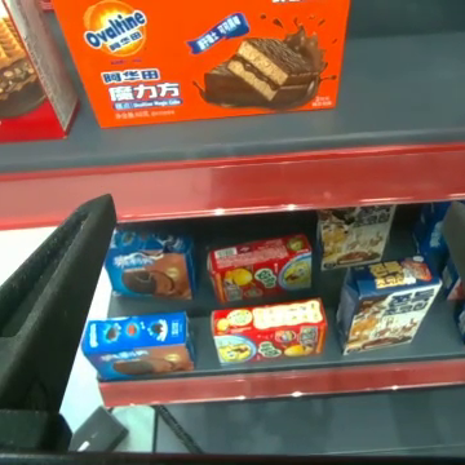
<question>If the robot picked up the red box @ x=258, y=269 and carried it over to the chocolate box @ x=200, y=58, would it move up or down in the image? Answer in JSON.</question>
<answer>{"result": "up"}</answer>
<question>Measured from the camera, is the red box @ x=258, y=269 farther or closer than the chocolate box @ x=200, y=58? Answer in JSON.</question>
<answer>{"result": "farther"}</answer>
